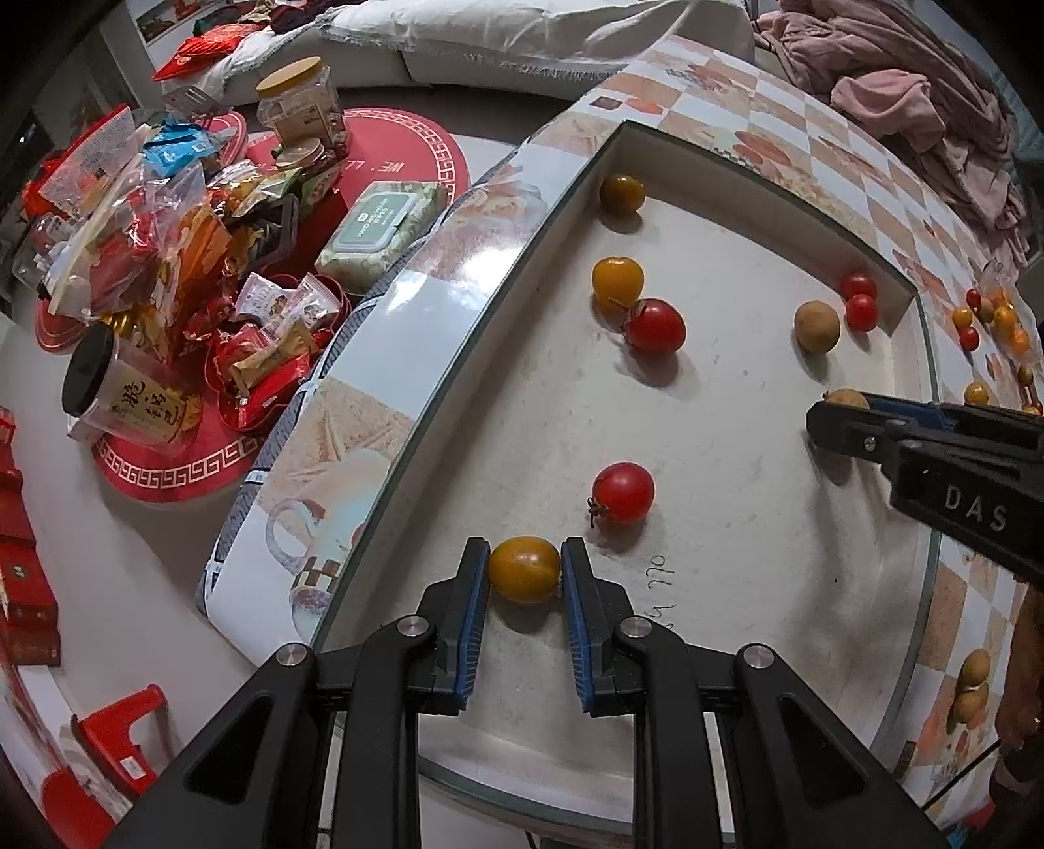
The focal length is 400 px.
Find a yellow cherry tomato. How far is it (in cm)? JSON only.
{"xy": [525, 570], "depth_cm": 11.0}
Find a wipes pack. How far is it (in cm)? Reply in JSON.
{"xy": [378, 236], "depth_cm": 34.1}
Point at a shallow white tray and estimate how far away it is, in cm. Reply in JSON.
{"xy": [718, 523], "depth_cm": 13.4}
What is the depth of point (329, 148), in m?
0.432
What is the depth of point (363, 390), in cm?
15.3
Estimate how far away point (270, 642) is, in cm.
12.2
